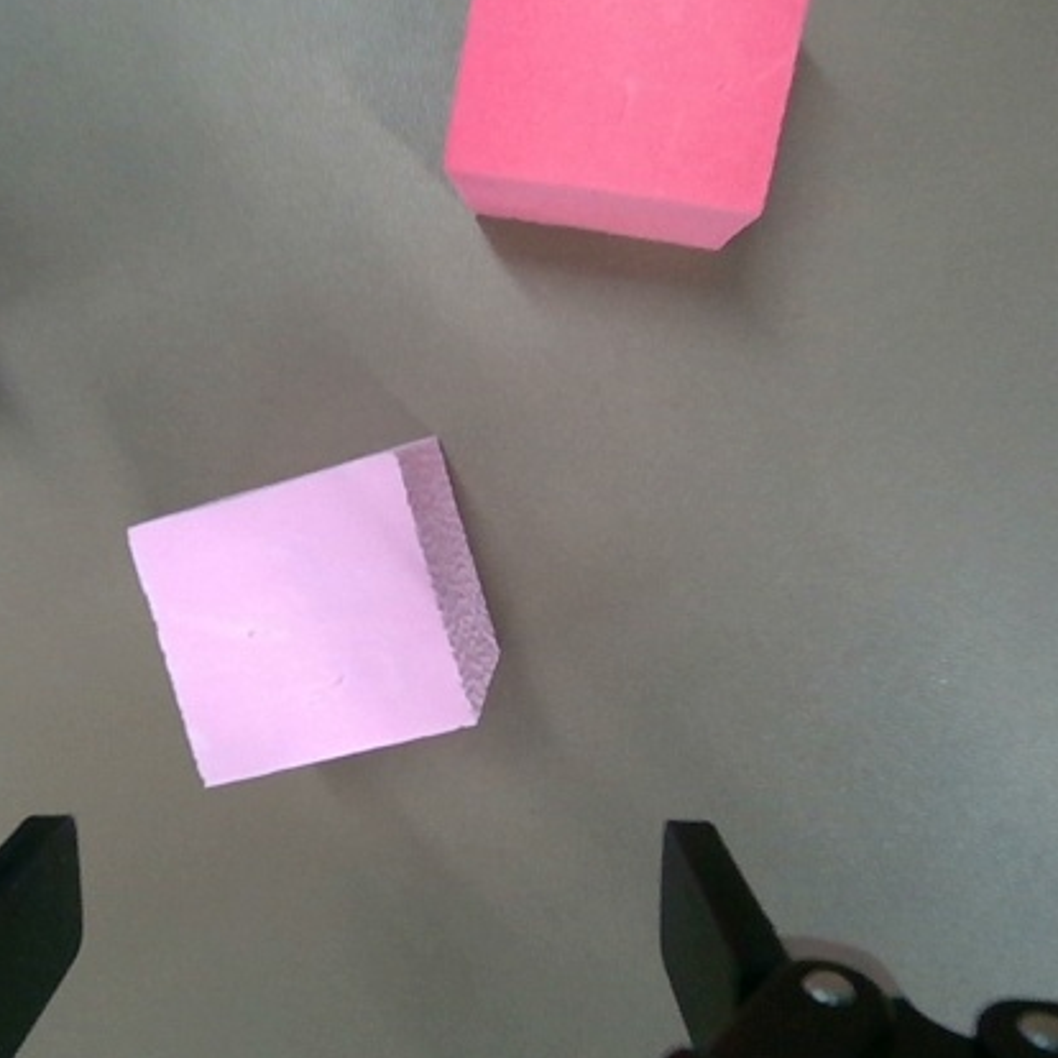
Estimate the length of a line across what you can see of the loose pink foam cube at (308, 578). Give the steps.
Physical size ≈ 5.9 cm
Endpoints: (280, 484), (362, 753)
Size in pixels = √((362 - 280)² + (753 - 484)²) = 281 px
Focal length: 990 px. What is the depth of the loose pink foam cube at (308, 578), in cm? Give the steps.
Distance = focal length × physical size / size in pixels = 990 × 5.9 / 281 = 20.8 cm
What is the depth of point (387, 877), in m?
0.276
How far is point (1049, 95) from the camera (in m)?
0.228
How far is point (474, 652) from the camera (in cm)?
22.8
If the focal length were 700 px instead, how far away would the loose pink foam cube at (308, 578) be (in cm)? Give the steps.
Distance = focal length × physical size / size in pixels = 700 × 5.9 / 281 = 14.7 cm
